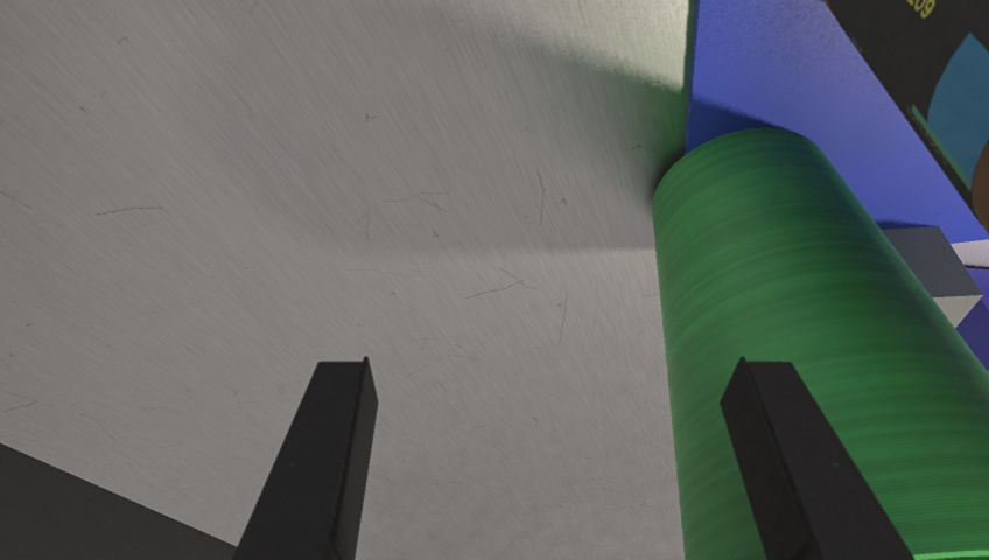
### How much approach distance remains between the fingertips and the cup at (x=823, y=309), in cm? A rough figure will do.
2 centimeters

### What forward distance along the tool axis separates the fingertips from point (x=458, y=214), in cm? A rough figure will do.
9 centimeters

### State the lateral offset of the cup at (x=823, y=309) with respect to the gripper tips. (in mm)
56 millimeters right

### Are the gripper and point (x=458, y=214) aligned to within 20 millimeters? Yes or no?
no

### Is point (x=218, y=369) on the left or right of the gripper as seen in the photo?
left

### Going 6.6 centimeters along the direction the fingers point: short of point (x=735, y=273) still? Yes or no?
no

